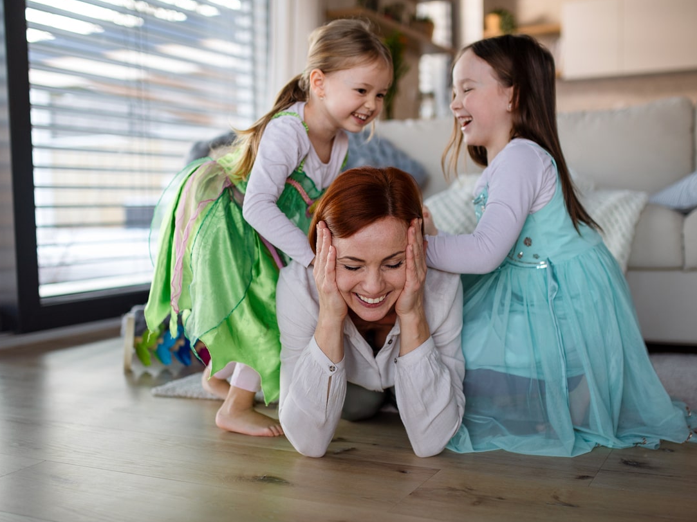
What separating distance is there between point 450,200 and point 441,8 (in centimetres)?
389

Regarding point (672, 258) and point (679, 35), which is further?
point (679, 35)

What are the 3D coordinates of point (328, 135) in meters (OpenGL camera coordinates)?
(-0.05, 0.30, -1.70)

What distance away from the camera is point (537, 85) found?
1539 mm

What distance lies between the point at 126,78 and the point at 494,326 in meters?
2.27

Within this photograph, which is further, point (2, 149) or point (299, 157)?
point (2, 149)

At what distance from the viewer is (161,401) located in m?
1.82

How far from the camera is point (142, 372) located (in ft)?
7.10

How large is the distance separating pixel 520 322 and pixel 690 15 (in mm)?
4441

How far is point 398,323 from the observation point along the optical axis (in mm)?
1395

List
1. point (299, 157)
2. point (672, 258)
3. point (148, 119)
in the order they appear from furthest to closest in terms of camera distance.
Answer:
point (148, 119) → point (672, 258) → point (299, 157)

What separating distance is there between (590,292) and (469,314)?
0.82ft

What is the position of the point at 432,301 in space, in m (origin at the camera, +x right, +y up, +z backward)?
(0.16, -0.08, -1.40)

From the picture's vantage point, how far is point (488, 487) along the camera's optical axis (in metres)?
1.19

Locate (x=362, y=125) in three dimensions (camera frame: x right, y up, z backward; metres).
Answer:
(0.03, 0.31, -1.65)

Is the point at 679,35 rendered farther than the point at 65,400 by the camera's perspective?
Yes

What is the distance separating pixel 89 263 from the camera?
2.97 m

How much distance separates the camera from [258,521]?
3.45 feet

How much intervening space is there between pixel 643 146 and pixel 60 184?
2.33 metres

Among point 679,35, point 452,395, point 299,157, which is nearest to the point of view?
point 452,395

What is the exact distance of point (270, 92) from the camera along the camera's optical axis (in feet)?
12.9

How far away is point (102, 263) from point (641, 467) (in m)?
2.39

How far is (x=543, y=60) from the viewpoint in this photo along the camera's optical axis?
5.07 feet
